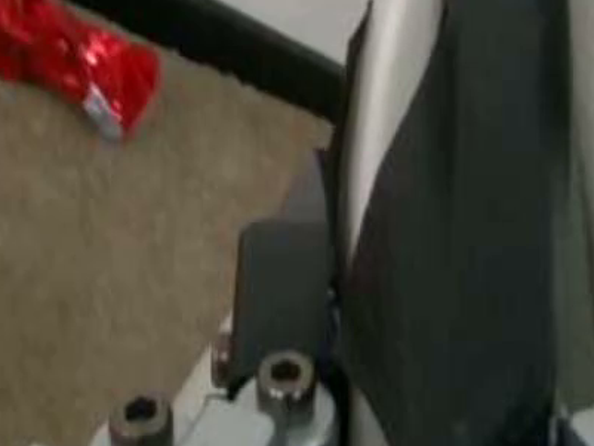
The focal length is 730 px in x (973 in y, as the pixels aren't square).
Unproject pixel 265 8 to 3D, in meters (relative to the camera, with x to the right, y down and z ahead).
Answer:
(-0.027, -0.139, 0.625)

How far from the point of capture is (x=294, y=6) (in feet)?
2.039

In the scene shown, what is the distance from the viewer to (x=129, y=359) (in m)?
0.532

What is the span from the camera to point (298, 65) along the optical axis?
2.161 feet

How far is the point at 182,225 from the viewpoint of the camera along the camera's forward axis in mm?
589

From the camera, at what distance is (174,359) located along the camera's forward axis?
0.550m

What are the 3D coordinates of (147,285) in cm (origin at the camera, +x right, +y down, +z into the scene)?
(-11.4, 3.5, 55.7)

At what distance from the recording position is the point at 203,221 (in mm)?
601

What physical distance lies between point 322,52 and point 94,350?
0.934ft

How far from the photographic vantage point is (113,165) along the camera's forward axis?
57.1 cm

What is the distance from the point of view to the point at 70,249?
533 mm

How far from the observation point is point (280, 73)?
662 mm

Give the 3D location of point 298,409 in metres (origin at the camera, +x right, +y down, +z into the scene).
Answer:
(0.000, 0.018, 0.097)
